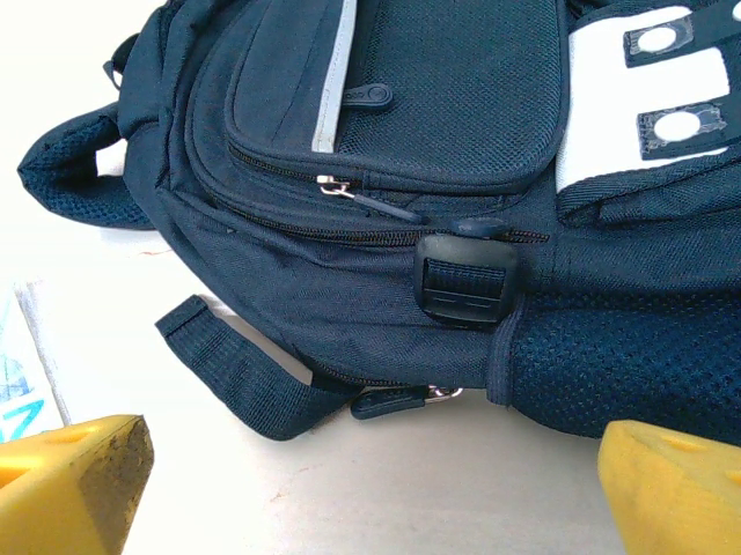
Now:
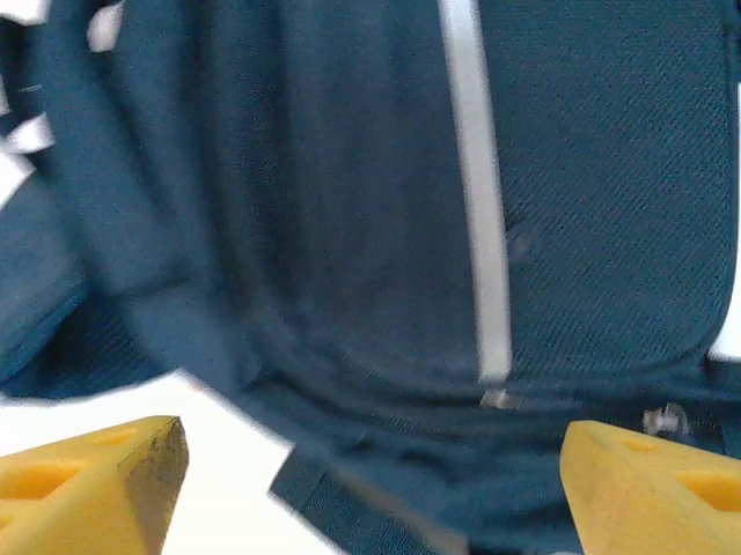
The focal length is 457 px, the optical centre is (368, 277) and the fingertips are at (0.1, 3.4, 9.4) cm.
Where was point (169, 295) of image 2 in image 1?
[147, 127]
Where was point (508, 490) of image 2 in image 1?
[334, 288]
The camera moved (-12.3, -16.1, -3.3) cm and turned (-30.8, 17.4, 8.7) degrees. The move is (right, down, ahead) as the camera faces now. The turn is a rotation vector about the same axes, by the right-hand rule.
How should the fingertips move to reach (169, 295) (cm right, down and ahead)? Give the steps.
In image 1: (147, 127)
Lens distortion: small
With the camera's turn undone = (147, 127) rotated by (30.8, -17.4, -8.7) degrees = (-328, -290)
Disparity in y = -290 - 295 = -585 px
Pixels from centre = -290 - 277 = -567 px
Depth = (focal length * move down - pixels from centre * move ahead) / disparity = (457 * (-16.1) - (-567) * (-3.3)) / (-585) = (-7357.7 - 1871.1) / (-585) = -9228.8 / (-585) = 15.8 cm
Right of the camera = (x - centre x) * depth / focal length = (169 - 368) * 15.8 / 457 = -6.9 cm
Down from the camera = (y - centre y) * depth / focal length = (295 - 277) * 15.8 / 457 = 0.6 cm
Offset = (right, down, depth) - fingertips = (-6.9, 0.6, 15.8) - (0.1, 3.4, 9.4) = (-7.0, -2.8, 6.4) cm
Would the fingertips close on that exact spot? no
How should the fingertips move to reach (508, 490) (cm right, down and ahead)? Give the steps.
In image 1: (334, 288)
Lens distortion: small
With the camera's turn undone = (334, 288) rotated by (30.8, -17.4, -8.7) degrees = (147, 27)
Disparity in y = 27 - 490 = -463 px
Pixels from centre = 27 - 277 = -250 px
Depth = (focal length * move down - pixels from centre * move ahead) / disparity = (457 * (-16.1) - (-250) * (-3.3)) / (-463) = (-7357.7 - 825) / (-463) = -8182.7 / (-463) = 17.7 cm
Right of the camera: about 5.5 cm
Down from the camera: about 8.4 cm
Offset = (right, down, depth) - fingertips = (5.5, 8.4, 17.7) - (0.1, 3.4, 9.4) = (5.4, 5.0, 8.3) cm
Would the fingertips close on that exact spot? no
